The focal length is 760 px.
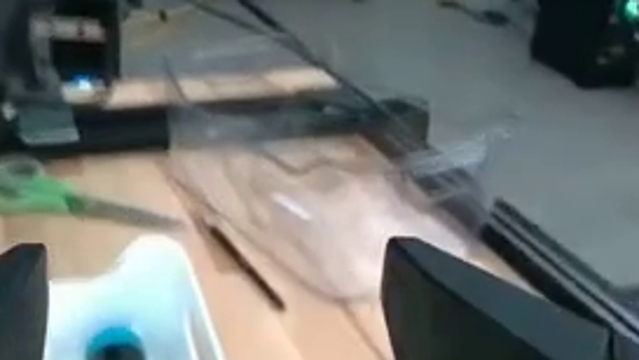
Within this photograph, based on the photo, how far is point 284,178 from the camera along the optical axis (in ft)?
1.923

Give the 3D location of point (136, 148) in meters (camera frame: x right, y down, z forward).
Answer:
(-0.169, -0.029, 0.690)

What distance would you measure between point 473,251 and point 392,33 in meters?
3.596

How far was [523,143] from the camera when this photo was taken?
2.980 metres

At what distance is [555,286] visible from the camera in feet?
1.793

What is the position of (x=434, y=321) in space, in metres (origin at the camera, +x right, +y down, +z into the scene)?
(0.013, 0.017, 0.097)

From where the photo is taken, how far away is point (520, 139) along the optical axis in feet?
9.915

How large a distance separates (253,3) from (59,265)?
4.017 meters

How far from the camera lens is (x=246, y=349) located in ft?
1.547

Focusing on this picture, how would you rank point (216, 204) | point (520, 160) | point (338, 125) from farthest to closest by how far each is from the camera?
point (520, 160)
point (338, 125)
point (216, 204)

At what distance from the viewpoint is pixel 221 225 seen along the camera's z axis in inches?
23.27

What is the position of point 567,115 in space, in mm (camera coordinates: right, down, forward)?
(945, -257, 3250)

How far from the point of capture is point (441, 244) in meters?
0.562

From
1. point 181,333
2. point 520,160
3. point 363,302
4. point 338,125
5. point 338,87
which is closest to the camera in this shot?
point 181,333

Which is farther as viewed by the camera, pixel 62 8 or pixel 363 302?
pixel 363 302

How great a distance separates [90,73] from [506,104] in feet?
9.800

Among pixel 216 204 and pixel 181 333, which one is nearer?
pixel 181 333

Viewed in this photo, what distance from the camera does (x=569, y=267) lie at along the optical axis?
0.560 m

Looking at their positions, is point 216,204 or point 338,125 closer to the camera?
point 216,204

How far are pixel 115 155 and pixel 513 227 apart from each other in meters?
0.336

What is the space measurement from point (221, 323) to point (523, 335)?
0.424 m

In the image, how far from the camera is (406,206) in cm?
53.0

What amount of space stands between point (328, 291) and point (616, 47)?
3.282 meters
